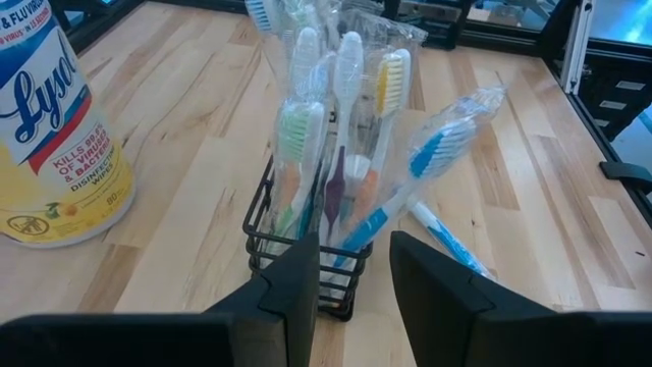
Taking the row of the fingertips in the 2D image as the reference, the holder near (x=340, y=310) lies below it.
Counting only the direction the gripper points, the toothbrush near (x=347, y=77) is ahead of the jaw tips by 65 mm.
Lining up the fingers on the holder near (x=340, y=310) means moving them 1 mm left and 118 mm down.
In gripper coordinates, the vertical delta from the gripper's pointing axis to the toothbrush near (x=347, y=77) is 50 mm up.
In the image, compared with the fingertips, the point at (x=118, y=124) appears higher.
